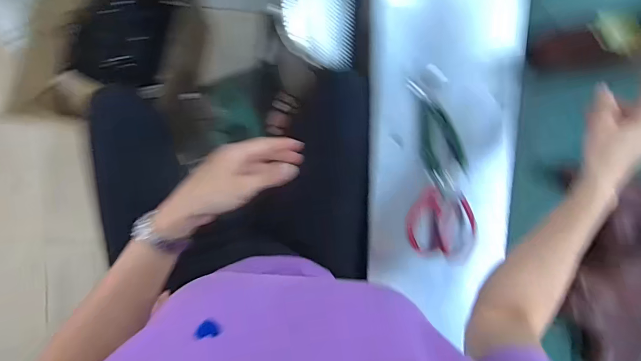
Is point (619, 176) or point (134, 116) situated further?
point (134, 116)

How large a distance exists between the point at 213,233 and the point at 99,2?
2.363 feet

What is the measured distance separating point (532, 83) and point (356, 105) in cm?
36.8

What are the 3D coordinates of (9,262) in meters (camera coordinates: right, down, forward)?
(-1.203, 0.319, 1.412)

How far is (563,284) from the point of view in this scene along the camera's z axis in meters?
0.431

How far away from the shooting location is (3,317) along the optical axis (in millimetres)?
1385

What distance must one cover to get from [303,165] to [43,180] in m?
1.043

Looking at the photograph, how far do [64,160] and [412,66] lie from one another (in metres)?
1.135

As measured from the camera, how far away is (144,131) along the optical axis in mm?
887

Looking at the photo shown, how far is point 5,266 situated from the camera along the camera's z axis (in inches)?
55.35

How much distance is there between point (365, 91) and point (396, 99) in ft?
0.168

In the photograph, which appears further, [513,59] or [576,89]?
[576,89]

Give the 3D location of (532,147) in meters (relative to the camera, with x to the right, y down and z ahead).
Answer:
(0.411, -0.064, 0.707)

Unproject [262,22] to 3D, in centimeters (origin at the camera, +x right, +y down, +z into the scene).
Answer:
(-17.0, -46.1, 106.8)

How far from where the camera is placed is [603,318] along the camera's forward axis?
23.41 inches

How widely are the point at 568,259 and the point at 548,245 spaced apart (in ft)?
0.083

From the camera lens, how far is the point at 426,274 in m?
0.578

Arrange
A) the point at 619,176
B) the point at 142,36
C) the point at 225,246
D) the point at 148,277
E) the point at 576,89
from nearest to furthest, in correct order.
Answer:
the point at 148,277, the point at 619,176, the point at 225,246, the point at 576,89, the point at 142,36

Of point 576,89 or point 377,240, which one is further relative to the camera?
point 576,89

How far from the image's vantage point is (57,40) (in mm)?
883

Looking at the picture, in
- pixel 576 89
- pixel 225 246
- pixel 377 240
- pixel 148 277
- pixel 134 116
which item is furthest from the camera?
pixel 134 116

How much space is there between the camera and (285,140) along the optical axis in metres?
0.440

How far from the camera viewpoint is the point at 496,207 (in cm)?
59.0
